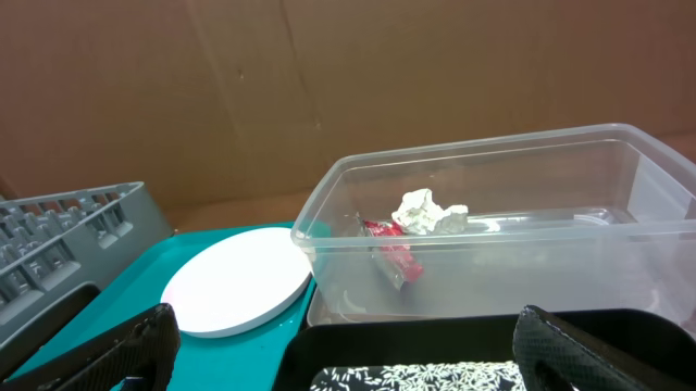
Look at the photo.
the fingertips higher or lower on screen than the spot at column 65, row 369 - Higher
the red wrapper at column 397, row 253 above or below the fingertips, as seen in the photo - Above
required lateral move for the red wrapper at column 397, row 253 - Right
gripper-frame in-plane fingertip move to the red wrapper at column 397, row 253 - Right 4 centimetres, down 9 centimetres
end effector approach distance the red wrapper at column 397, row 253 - 16 centimetres
